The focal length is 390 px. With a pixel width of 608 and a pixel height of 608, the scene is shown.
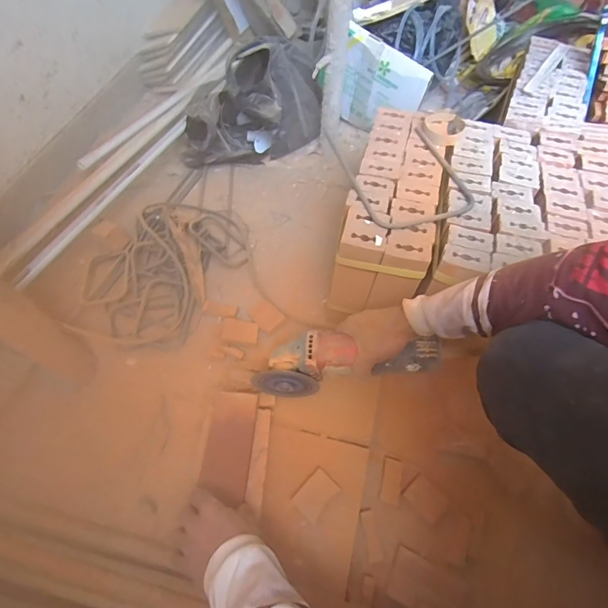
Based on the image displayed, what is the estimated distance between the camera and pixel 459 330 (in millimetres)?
475

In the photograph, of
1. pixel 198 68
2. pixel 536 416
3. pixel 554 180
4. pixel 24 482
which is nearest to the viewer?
pixel 536 416

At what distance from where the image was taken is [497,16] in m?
1.174

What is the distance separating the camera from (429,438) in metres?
0.626

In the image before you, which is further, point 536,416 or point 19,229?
point 19,229

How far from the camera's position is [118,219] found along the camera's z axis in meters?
0.863

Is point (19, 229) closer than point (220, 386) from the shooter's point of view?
No

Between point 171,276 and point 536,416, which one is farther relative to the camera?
point 171,276

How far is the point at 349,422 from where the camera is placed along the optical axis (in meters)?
0.635

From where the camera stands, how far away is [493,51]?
1145 mm

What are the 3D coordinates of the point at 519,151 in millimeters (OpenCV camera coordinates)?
(364, -257, 660)

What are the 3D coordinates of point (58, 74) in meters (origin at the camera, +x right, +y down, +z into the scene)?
(-0.513, -0.480, 0.817)

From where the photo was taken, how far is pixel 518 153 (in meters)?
0.657

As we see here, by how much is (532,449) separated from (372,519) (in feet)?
0.894

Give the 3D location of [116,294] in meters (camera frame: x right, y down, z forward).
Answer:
(-0.340, -0.018, 0.708)

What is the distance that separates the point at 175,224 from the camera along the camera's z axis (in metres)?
0.753

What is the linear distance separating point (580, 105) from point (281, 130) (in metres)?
0.598

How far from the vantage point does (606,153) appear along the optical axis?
2.212ft

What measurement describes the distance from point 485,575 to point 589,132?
79.7cm

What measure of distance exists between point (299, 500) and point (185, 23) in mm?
1121

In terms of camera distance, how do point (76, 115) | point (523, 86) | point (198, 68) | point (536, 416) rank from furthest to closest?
point (198, 68), point (76, 115), point (523, 86), point (536, 416)

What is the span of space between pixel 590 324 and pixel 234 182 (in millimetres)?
753

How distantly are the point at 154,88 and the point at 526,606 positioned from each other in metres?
1.343
